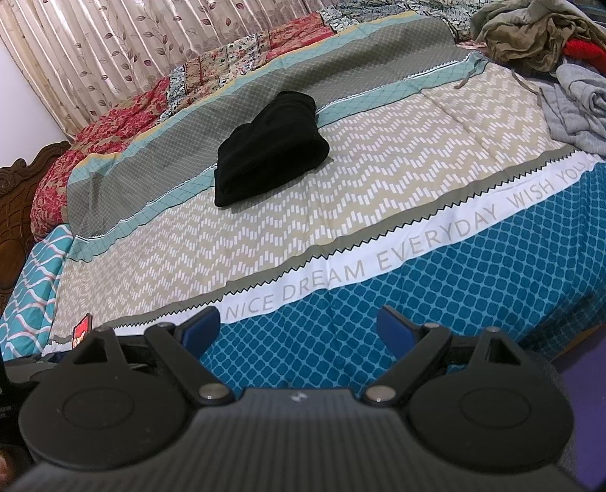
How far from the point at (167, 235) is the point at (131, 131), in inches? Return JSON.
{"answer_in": 28}
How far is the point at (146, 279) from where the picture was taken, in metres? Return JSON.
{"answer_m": 0.45}
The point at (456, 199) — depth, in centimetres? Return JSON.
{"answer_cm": 26}
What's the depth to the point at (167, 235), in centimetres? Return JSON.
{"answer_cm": 51}
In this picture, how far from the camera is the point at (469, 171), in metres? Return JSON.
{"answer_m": 0.27}
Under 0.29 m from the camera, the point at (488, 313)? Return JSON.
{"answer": true}
